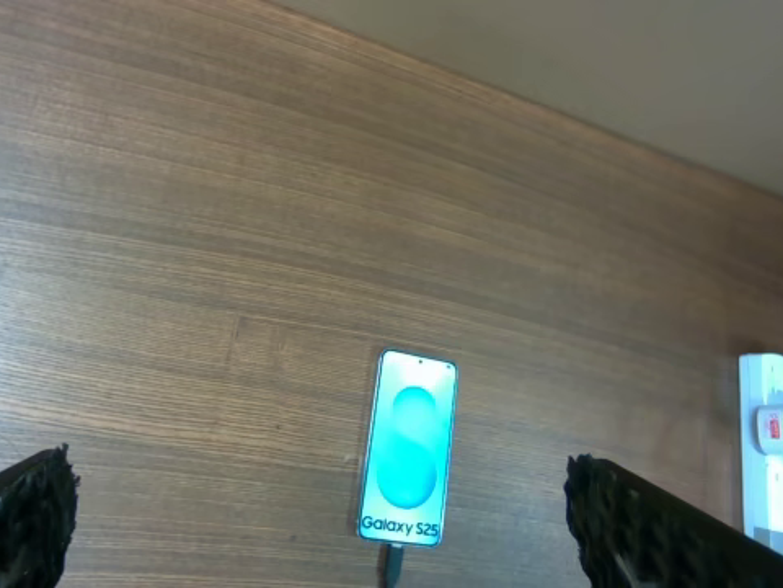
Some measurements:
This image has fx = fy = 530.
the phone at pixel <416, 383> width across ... 7.0 cm.
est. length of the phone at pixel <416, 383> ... 14.6 cm.
